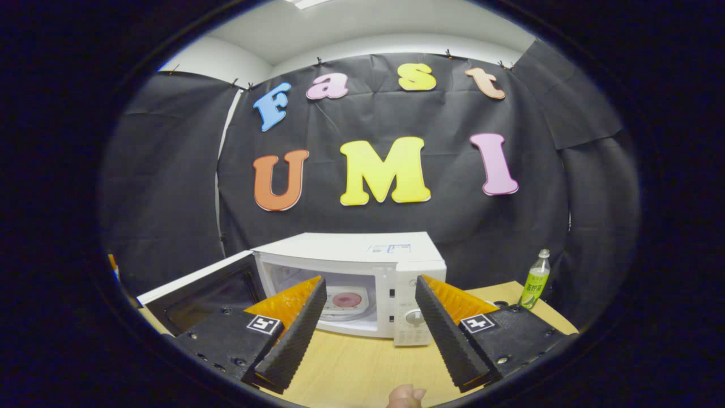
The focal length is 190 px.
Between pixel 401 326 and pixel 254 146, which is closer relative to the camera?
pixel 401 326

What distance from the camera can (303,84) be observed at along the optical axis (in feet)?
2.803

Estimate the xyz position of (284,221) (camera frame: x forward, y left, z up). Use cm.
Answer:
(81.0, 37.6, -6.9)

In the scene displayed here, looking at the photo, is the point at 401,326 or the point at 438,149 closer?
the point at 401,326

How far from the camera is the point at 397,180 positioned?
730 mm

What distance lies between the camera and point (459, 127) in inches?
26.60

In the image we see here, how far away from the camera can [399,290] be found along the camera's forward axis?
0.904 feet

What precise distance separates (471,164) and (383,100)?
54.6 cm

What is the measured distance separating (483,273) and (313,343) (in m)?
0.693

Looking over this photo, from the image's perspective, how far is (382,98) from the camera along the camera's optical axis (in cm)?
76.9

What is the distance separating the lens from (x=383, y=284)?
0.304m

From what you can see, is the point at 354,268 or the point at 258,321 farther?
the point at 354,268

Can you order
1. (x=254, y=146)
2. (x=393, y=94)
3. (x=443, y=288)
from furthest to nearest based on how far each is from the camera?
(x=254, y=146)
(x=393, y=94)
(x=443, y=288)

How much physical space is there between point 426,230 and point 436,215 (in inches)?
3.14

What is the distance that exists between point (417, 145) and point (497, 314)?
0.771 meters

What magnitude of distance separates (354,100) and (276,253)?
85.7 centimetres

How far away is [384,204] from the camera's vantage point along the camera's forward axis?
0.733 m

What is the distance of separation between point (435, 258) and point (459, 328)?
9.55 inches

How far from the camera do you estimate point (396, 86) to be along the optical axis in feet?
2.477

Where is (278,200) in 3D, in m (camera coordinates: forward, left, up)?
(0.821, 0.412, 0.041)

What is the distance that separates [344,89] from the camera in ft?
2.583

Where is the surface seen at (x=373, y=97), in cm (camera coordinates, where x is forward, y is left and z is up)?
(77.6, -4.7, 63.6)

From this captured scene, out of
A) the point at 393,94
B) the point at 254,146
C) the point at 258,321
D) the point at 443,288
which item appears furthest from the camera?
the point at 254,146
